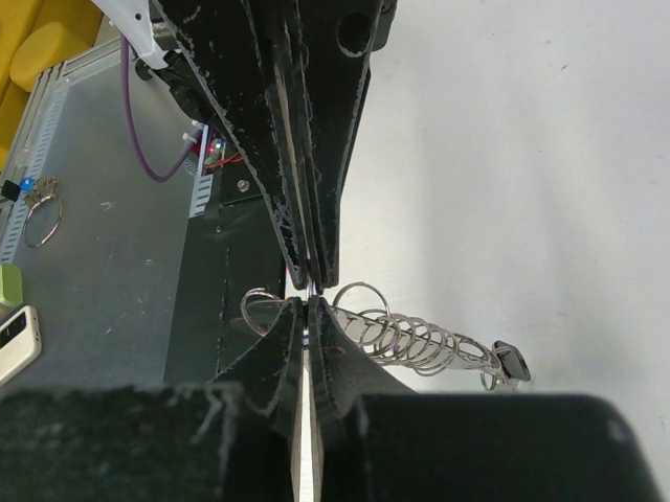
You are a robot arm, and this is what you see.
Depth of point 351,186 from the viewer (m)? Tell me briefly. Seen from the camera, point 351,186 lies at a depth of 0.451 m.
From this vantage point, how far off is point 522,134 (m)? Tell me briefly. The distance between the lens and point 522,134 is 0.401 m.
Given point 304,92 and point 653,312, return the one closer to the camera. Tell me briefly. Looking at point 304,92 and point 653,312, what sits nearer the lens is point 304,92.
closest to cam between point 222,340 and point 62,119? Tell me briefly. Of point 222,340 and point 62,119, the shallower in depth is point 222,340.
